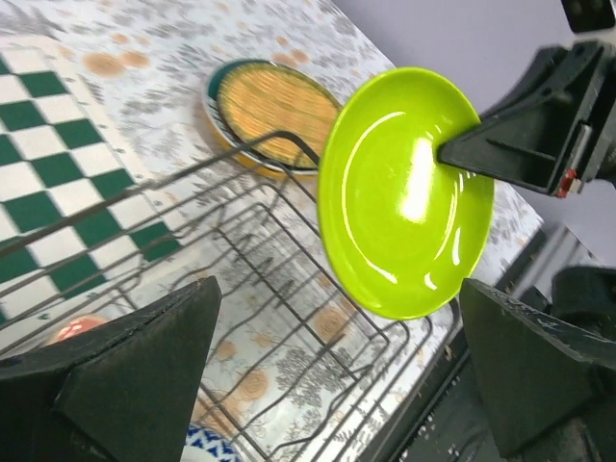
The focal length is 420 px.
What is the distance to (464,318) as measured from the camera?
14.0 cm

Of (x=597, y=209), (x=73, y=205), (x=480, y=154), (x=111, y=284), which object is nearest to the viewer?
(x=480, y=154)

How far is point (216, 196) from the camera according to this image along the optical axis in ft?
1.566

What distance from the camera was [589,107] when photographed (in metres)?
0.252

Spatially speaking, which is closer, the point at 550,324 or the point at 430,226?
the point at 550,324

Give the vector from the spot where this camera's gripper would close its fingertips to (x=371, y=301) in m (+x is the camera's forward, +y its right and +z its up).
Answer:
(0.085, 0.026, -0.020)

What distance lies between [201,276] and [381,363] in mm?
210

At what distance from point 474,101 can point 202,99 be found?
0.493 metres

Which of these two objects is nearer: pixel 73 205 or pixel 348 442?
pixel 348 442

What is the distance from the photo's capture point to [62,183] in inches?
16.39

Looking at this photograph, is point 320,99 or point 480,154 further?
point 320,99

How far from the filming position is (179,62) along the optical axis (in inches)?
22.49

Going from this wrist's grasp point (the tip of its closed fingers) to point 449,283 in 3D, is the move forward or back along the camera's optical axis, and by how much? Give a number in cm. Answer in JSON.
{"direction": "forward", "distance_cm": 12.0}

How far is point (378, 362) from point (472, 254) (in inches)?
8.14

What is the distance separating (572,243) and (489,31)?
402 millimetres

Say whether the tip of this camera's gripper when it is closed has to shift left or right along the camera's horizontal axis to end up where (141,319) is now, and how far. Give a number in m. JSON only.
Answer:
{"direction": "left", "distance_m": 0.051}

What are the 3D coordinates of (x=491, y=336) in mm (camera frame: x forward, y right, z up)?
(113, 52, -30)

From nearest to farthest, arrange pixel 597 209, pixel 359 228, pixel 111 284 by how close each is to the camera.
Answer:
pixel 359 228, pixel 111 284, pixel 597 209

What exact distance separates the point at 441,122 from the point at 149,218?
29.9 cm

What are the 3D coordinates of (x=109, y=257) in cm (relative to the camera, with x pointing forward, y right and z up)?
(39.5, -18.2, -2.5)

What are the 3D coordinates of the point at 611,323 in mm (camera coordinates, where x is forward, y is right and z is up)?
(403, 318, -97)

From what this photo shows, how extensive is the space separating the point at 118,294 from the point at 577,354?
378 millimetres

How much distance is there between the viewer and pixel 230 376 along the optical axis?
14.86 inches

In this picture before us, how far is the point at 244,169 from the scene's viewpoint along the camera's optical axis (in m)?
0.510

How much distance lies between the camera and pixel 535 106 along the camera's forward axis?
26.1cm

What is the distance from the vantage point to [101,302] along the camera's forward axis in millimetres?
371

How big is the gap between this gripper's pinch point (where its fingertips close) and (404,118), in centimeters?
14.5
